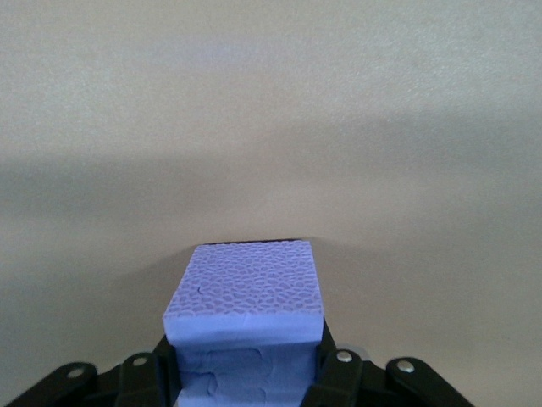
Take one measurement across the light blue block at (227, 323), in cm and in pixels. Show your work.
Physical size ≈ 5.7 cm
Endpoints: (164, 323), (323, 323)
Size in pixels = 323 - 164 = 159 px
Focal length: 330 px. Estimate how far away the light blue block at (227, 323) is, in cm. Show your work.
Distance = focal length × physical size / size in pixels = 330 × 5.7 / 159 = 11.8 cm
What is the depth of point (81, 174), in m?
0.17
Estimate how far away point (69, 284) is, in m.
0.18
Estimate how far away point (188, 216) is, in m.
0.17
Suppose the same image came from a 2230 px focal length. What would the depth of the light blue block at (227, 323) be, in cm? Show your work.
Distance = focal length × physical size / size in pixels = 2230 × 5.7 / 159 = 79.9 cm
